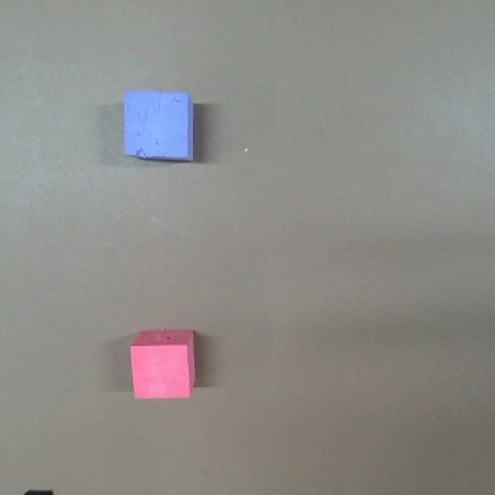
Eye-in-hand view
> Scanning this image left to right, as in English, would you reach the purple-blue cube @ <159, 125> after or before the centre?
before
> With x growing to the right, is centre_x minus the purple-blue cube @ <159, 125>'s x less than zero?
no
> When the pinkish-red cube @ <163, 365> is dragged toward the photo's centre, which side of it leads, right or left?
right
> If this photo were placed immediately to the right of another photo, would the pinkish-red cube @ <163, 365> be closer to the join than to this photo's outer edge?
yes
